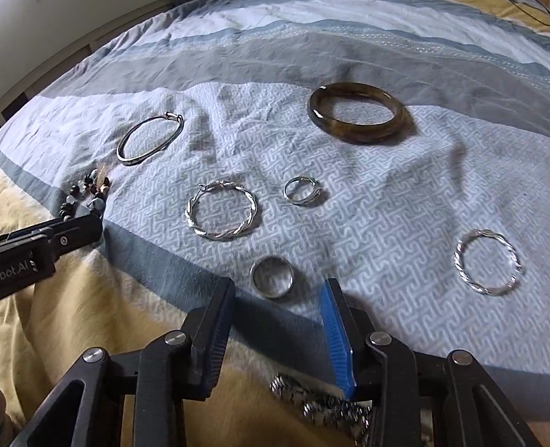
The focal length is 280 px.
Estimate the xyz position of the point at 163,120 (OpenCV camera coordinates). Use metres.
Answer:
(-0.106, -0.096, 0.236)

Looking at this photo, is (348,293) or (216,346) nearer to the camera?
(216,346)

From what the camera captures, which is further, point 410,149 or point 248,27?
point 248,27

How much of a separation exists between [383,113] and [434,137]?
4.4cm

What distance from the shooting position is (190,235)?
0.479ft

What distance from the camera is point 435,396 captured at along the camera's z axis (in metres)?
0.06

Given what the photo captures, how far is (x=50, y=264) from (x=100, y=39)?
5.440ft

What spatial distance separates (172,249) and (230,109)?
13.8 cm

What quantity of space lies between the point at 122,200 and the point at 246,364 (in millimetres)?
140

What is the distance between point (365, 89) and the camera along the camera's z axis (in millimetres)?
206

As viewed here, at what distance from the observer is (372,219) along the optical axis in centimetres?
13.6

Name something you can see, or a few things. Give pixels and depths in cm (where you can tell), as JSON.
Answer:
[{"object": "watch", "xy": [324, 407], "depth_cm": 9.0}, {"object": "bangle", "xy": [355, 117]}, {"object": "ring", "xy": [272, 276]}]

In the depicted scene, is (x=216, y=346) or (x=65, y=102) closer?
(x=216, y=346)

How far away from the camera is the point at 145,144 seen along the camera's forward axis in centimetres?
21.6

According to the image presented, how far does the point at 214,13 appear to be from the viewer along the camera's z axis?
0.68 meters

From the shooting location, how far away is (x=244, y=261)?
0.13m

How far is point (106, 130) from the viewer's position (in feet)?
0.83

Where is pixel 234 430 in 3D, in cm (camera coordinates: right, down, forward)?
(-1.6, 8.0, 8.5)
